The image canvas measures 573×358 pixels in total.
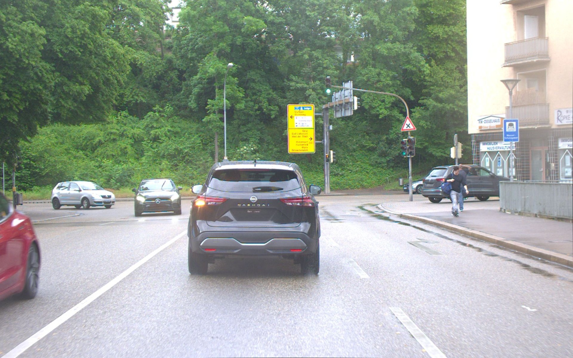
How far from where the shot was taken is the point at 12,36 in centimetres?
3866

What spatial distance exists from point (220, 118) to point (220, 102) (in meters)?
1.27

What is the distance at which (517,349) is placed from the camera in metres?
8.55

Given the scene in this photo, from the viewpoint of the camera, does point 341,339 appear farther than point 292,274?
No

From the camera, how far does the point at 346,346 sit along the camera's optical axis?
8607mm

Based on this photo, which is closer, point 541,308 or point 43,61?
point 541,308

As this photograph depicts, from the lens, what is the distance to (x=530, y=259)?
17.0 meters

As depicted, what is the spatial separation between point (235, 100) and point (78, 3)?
110ft

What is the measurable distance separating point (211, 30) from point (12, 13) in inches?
1488

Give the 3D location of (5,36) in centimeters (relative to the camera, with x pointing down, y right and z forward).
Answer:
(-525, -1059, 3888)

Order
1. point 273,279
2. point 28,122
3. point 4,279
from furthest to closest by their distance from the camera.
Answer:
point 28,122 > point 273,279 > point 4,279

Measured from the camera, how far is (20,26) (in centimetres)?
3870

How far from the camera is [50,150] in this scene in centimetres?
7460

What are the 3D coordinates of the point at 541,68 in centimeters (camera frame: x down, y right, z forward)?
(-471, 1142, 4546)

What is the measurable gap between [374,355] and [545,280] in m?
6.41

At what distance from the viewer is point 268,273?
13856 mm

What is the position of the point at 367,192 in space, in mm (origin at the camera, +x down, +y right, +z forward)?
(1230, 6050, 74212)

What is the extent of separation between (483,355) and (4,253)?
4.88 metres

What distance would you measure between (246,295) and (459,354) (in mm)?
4363

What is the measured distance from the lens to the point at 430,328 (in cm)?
963

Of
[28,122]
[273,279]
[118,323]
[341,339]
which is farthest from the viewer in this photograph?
[28,122]

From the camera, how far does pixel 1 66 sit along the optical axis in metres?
39.2
